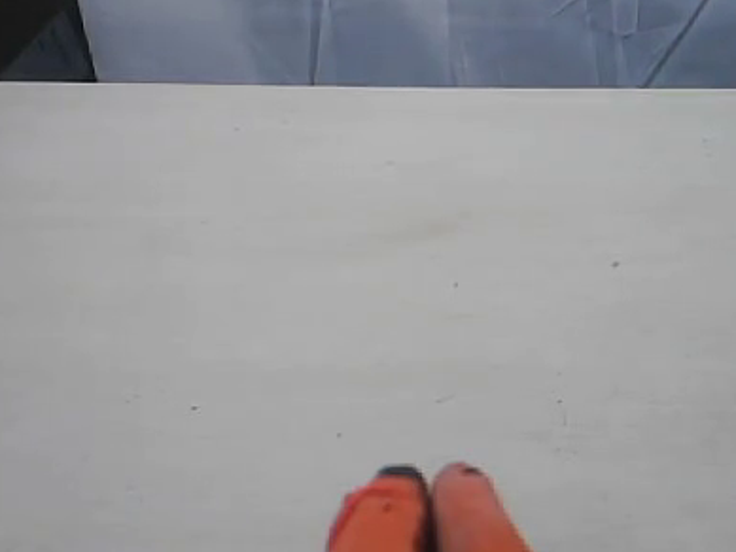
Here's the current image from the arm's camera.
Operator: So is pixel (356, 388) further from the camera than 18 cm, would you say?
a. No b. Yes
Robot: b. Yes
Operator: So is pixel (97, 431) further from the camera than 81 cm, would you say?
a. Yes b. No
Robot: b. No
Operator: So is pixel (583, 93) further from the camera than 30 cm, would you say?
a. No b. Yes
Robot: b. Yes
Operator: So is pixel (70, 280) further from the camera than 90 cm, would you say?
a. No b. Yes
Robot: a. No
